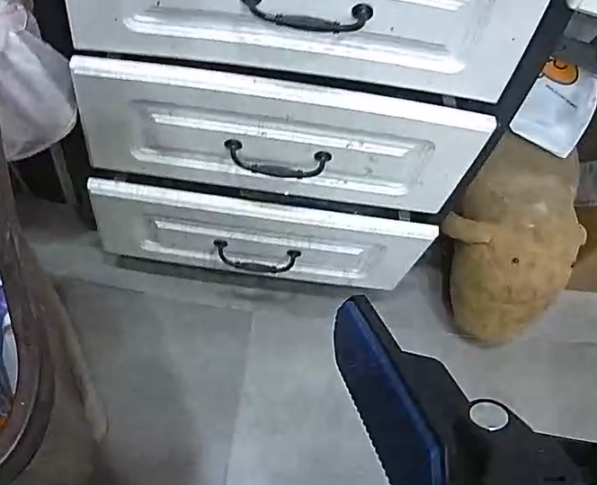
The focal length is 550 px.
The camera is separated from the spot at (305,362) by 32 inches.
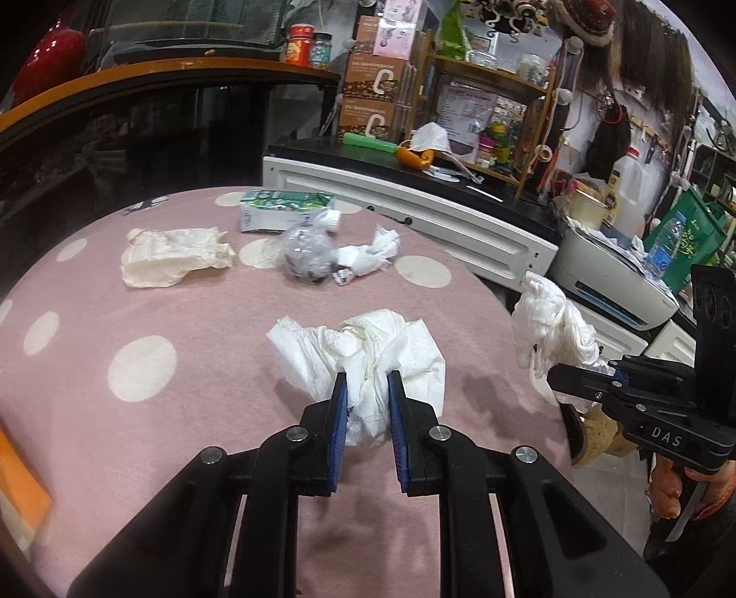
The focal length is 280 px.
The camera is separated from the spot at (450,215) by 23 inches.
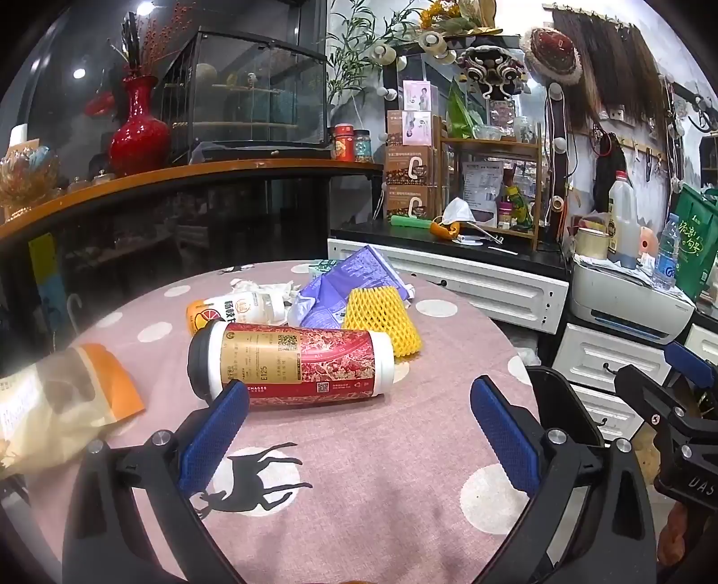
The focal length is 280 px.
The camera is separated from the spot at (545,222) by 31 inches.
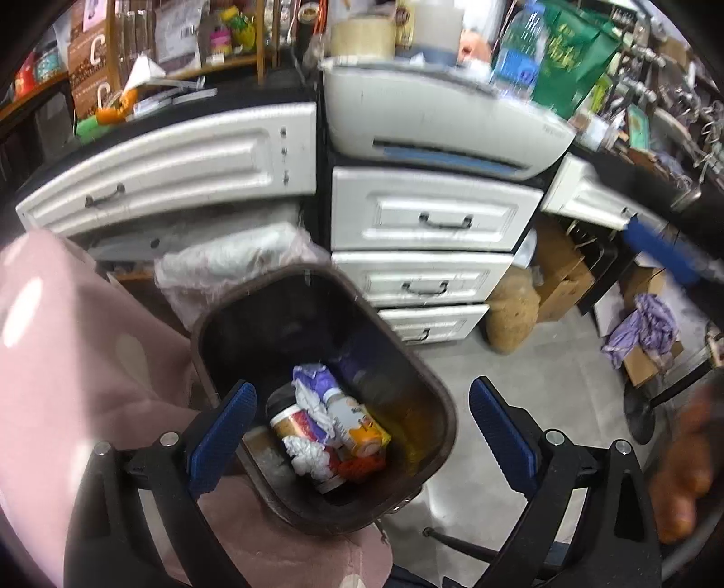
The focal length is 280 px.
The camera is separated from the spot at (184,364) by 11 inches.
